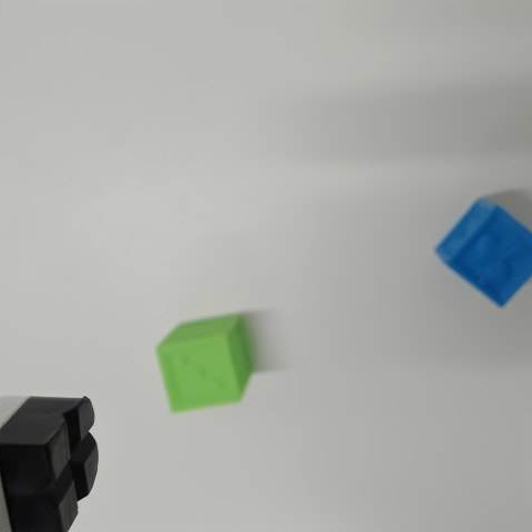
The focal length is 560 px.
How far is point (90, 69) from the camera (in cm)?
43.2
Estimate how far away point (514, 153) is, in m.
0.433
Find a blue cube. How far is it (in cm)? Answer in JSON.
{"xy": [494, 251], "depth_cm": 39.9}
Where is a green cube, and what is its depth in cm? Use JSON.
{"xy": [204, 364], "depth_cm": 42.3}
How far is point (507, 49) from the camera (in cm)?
41.8
